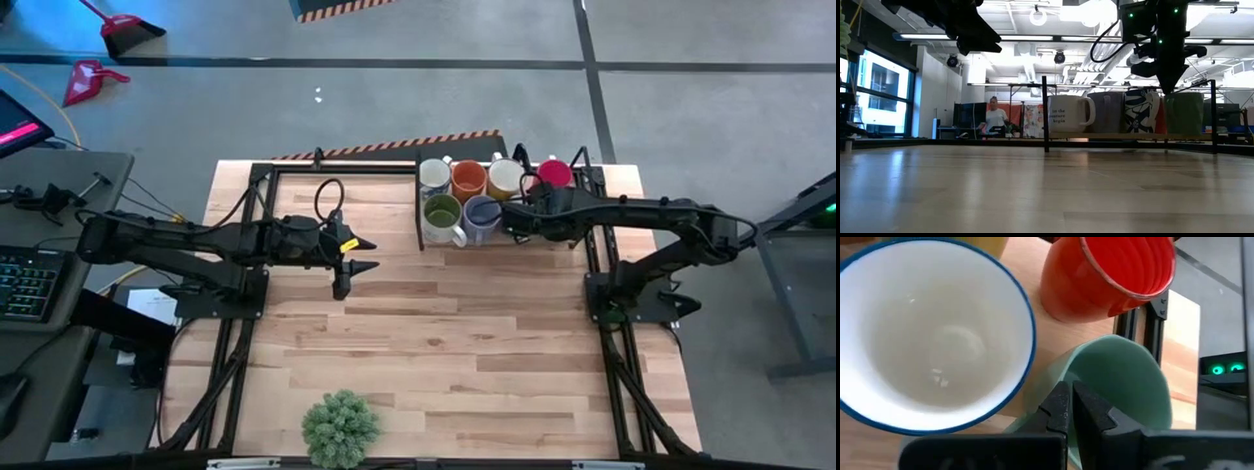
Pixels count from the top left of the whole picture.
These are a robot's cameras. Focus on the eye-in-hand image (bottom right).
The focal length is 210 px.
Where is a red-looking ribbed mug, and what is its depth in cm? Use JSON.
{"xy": [1118, 269], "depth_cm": 20.4}
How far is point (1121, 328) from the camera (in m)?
0.310
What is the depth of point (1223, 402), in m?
1.385
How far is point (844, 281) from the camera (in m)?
0.077
